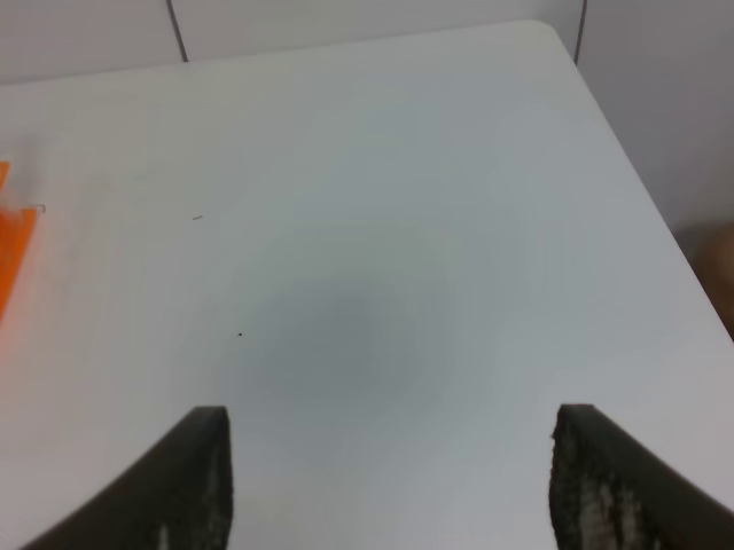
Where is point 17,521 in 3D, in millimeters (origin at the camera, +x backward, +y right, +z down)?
(-385, -192, 135)

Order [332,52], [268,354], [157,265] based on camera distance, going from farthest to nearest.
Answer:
1. [332,52]
2. [157,265]
3. [268,354]

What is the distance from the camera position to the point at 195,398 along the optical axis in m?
0.43

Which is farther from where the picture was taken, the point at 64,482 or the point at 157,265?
the point at 157,265

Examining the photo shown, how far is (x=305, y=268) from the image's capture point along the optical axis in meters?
0.50

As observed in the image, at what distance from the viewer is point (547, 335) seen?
442 millimetres

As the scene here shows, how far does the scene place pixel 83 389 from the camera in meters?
0.44

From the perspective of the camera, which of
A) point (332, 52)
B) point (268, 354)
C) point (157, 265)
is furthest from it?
point (332, 52)

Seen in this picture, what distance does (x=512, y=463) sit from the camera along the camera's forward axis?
38.5cm

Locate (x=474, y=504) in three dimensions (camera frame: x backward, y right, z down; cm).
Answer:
(-37.1, 5.5, 12.1)

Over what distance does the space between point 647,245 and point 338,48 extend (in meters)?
0.37

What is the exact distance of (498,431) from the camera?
39.9 cm

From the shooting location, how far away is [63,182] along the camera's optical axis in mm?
581

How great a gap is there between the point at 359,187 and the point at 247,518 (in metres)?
0.27

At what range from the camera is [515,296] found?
0.47 meters

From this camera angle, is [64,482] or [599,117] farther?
[599,117]

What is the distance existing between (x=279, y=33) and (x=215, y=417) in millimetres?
635

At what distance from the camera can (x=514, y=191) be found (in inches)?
21.15

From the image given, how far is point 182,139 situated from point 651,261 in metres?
0.39

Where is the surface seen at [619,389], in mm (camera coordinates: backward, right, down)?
(-412, 147, 66)

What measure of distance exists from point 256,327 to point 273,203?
123 mm

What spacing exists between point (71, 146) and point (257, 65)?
190 mm
